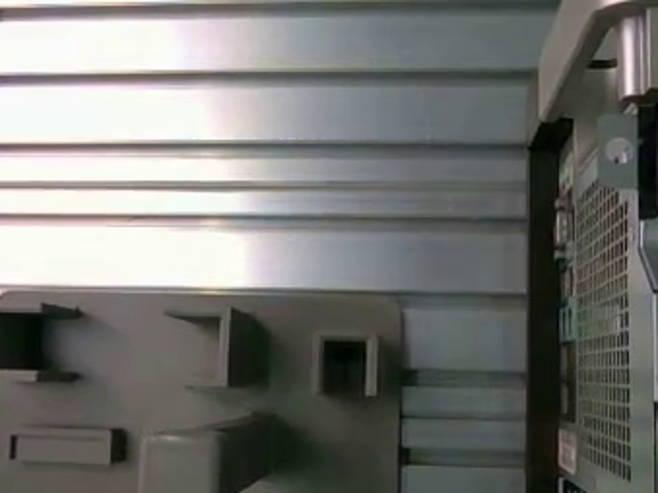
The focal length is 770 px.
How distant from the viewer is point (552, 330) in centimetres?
36.7

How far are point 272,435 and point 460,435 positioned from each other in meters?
0.095

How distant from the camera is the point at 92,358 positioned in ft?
1.328

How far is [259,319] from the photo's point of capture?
1.307 feet

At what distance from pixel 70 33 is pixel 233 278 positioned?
0.170 meters

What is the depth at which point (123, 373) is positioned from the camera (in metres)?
0.401

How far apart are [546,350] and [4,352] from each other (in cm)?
26.8

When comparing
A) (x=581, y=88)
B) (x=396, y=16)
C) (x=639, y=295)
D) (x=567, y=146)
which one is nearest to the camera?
(x=639, y=295)

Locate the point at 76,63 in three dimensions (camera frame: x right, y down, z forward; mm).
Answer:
(-141, -102, 441)

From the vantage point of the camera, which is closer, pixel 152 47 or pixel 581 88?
pixel 581 88

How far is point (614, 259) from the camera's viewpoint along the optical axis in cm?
26.4

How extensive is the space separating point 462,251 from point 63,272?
0.707 feet

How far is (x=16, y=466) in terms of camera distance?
1.307 feet

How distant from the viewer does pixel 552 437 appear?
359 millimetres

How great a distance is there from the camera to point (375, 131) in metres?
0.412

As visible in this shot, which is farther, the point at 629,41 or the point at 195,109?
the point at 195,109

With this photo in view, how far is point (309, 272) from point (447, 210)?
0.079 meters

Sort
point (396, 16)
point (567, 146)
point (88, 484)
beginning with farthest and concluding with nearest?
point (396, 16) > point (88, 484) > point (567, 146)

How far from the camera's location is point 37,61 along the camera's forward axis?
44.4 centimetres

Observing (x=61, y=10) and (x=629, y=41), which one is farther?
(x=61, y=10)

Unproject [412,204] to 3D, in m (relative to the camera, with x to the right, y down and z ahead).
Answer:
(0.044, -0.021, 0.404)

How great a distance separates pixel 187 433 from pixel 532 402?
18.3 cm

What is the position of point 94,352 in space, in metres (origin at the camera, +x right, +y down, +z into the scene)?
(-0.123, 0.056, 0.405)
